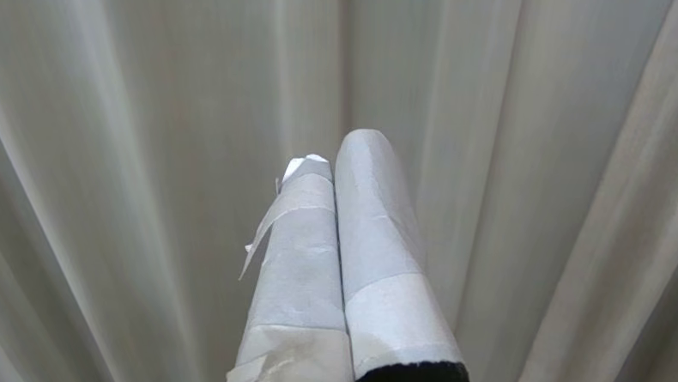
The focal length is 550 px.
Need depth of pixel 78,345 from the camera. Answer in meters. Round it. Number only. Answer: 1.00
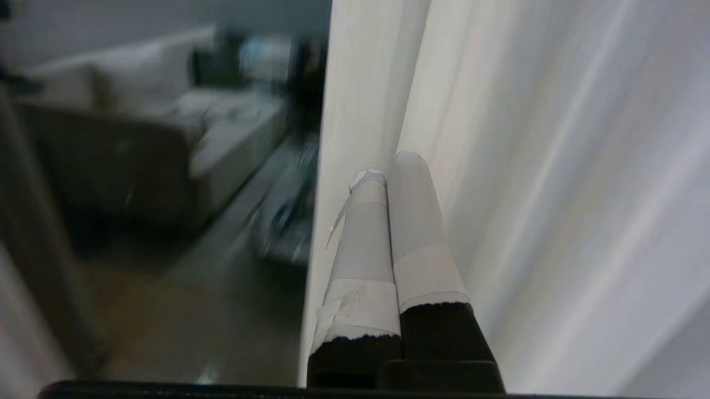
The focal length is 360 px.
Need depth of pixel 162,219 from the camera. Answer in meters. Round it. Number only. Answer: 0.79
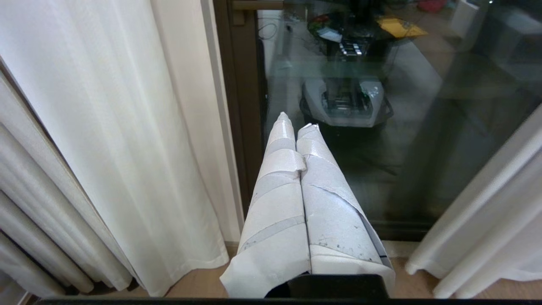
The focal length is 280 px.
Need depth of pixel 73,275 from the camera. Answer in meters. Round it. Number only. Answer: 1.05
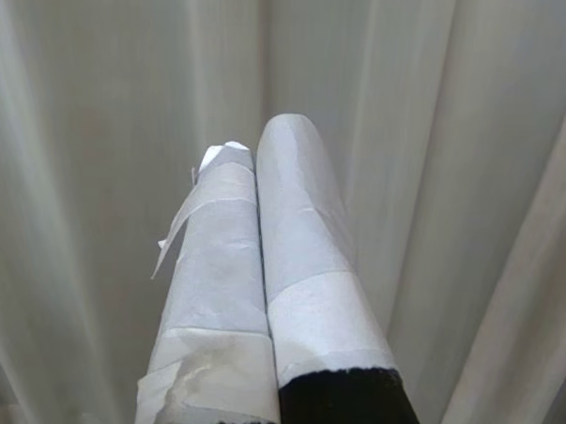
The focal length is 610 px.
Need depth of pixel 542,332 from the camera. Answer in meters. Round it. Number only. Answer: 0.81
